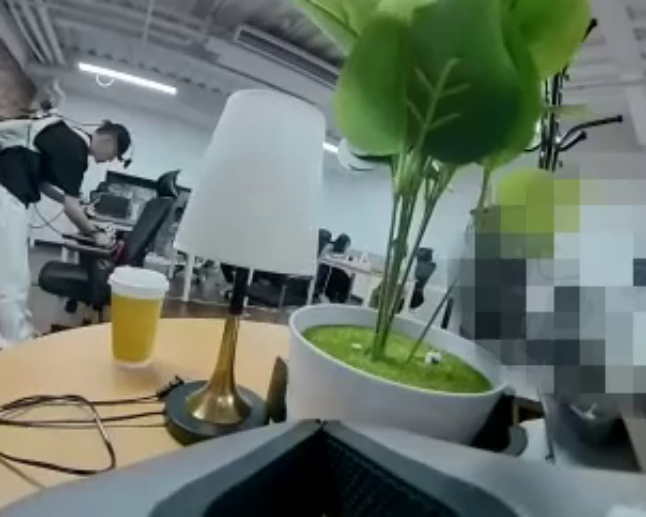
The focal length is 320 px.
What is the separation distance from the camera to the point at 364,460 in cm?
8.0

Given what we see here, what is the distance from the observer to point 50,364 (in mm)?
369

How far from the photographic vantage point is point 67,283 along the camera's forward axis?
1423 mm

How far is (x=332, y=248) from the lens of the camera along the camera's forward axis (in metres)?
4.62

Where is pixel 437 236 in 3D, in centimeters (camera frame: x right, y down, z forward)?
(157.4, -31.2, 432.1)

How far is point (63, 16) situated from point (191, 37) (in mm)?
1383

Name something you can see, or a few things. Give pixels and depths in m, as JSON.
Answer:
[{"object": "yellow cup", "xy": [133, 312], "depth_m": 0.419}]

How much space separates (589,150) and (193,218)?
4241mm

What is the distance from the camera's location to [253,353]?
24.65 inches

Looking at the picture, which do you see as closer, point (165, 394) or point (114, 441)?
point (114, 441)

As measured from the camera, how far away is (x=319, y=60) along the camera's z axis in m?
3.07

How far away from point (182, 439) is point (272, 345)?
1.298ft

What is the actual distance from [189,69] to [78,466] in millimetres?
5080

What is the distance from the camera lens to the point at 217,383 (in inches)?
13.99

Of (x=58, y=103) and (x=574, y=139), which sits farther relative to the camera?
(x=58, y=103)

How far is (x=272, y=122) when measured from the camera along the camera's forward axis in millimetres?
295

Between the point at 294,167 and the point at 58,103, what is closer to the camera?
the point at 294,167

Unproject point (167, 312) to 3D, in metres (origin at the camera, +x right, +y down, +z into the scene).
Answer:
(-1.529, 0.538, 2.980)
